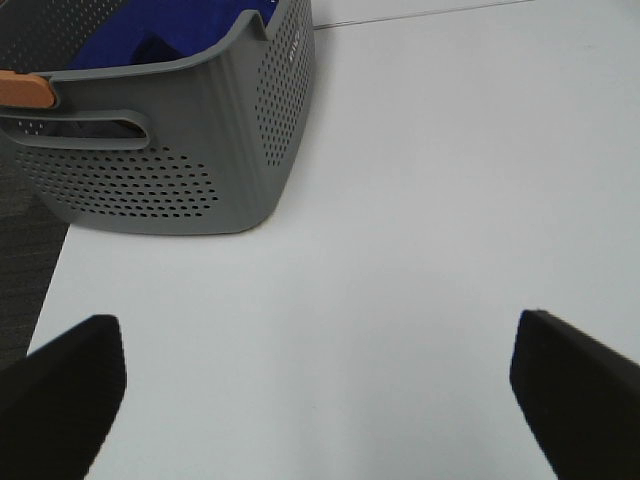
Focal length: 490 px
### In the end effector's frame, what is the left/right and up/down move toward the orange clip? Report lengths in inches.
7.4 inches left and 1.4 inches up.

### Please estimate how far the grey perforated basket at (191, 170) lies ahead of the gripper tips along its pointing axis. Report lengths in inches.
11.1 inches along the approach axis.

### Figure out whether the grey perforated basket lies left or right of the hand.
Left for the grey perforated basket.

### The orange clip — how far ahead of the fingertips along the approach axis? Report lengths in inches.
About 9.4 inches.

